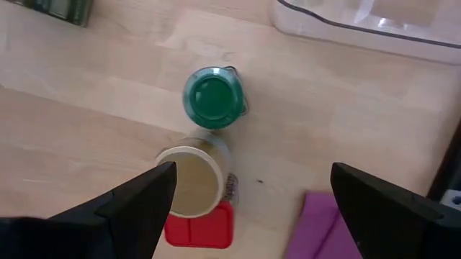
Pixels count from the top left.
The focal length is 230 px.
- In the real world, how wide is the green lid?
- 4.3 centimeters
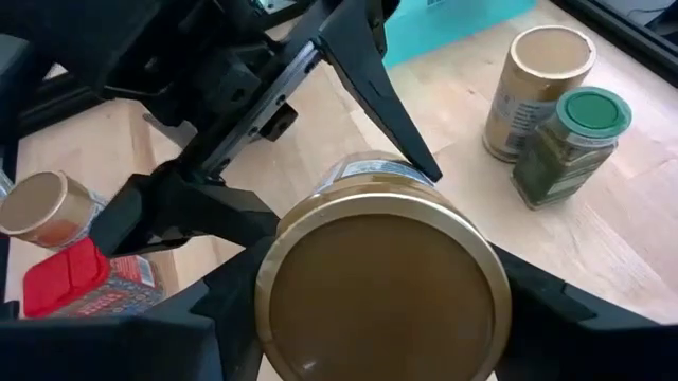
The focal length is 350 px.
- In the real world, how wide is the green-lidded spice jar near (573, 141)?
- 5.3 centimeters
